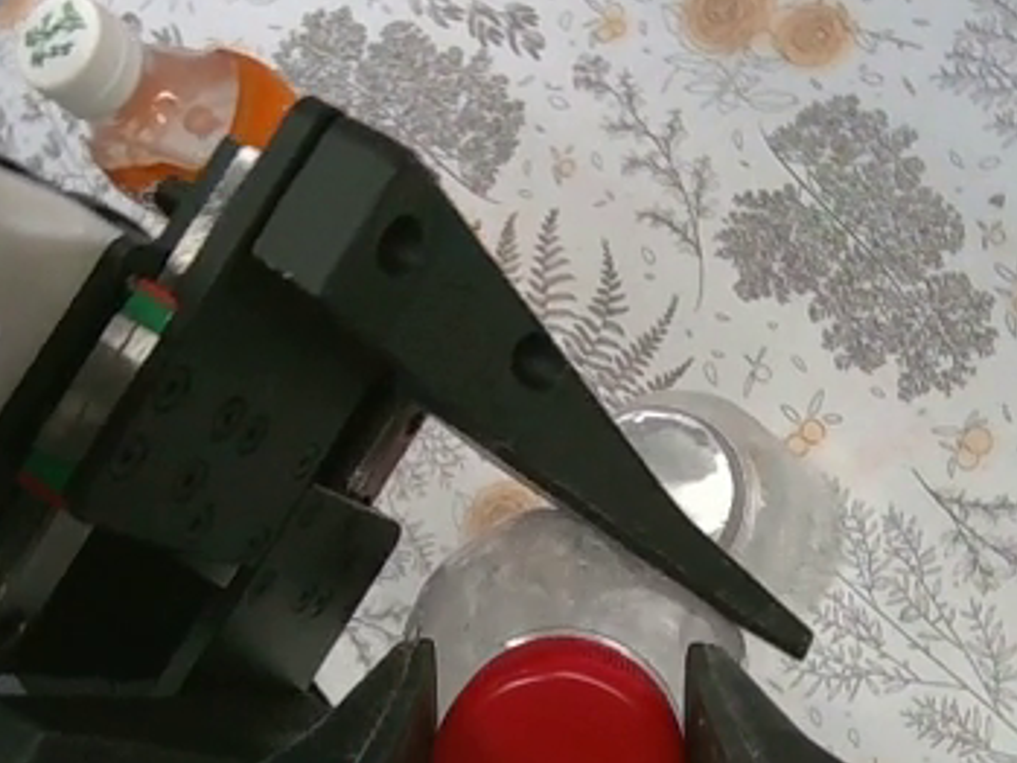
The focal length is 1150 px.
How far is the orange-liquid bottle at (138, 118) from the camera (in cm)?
33.0
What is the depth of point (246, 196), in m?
0.141
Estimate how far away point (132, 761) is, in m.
0.148
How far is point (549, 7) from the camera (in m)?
0.515
